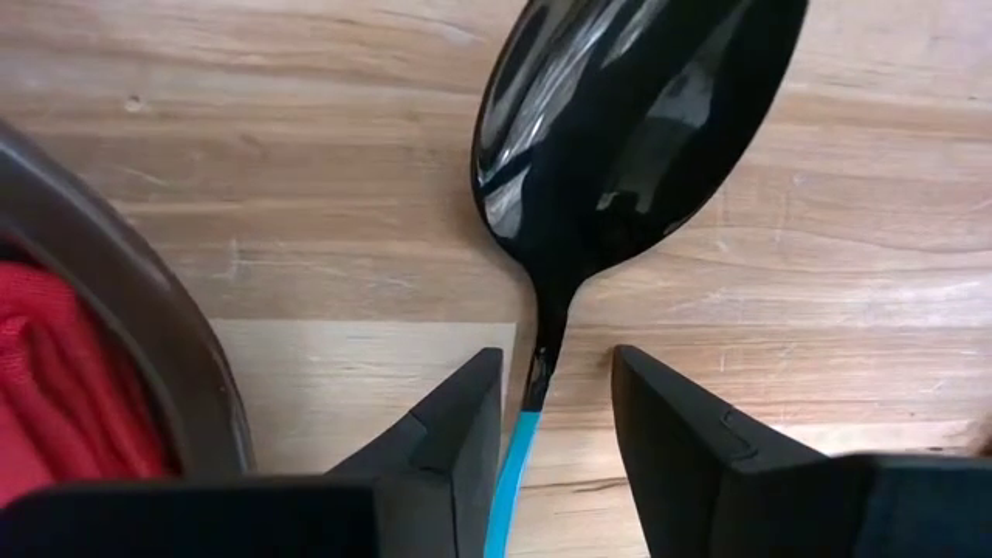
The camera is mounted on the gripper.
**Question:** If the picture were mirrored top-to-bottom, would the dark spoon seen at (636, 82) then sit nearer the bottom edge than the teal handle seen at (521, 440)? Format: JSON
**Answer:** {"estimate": "yes"}

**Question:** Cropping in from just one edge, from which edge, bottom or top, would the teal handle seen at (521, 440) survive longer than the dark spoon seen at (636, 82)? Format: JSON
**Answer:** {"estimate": "top"}

